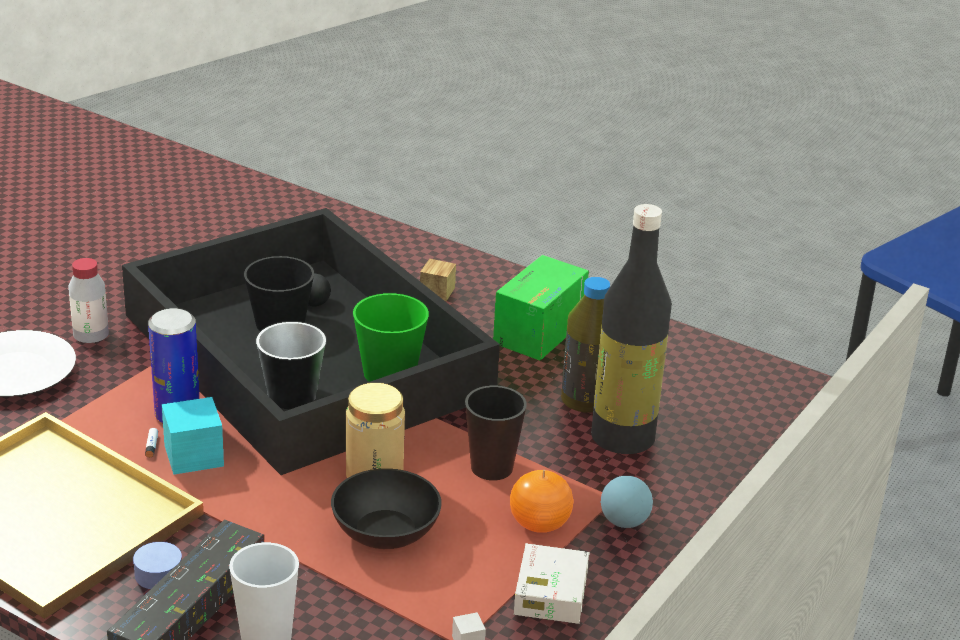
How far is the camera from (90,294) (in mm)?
2058

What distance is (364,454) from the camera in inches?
71.90

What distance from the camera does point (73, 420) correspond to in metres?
1.95

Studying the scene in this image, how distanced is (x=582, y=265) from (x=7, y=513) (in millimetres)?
2307

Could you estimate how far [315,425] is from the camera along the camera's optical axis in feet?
6.14

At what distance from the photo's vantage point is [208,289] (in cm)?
219.0

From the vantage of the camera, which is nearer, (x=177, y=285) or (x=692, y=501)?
(x=692, y=501)

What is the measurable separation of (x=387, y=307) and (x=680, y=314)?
71.73 inches

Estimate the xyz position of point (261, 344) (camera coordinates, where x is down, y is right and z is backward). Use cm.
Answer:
(2.9, -25.8, -197.2)

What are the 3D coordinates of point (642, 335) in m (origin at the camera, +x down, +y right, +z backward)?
(0.017, 0.181, -1.858)

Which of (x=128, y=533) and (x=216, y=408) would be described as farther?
(x=216, y=408)

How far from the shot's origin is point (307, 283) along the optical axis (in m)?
2.08

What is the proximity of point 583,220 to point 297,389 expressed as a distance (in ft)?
7.40

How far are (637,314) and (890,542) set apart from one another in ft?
4.82

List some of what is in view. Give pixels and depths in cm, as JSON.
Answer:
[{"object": "cylinder", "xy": [154, 562], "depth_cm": 171.0}, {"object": "cube", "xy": [193, 435], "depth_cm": 185.0}]

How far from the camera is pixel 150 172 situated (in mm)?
2494

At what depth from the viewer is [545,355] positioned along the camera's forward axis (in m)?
2.11

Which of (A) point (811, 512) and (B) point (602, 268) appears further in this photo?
(B) point (602, 268)
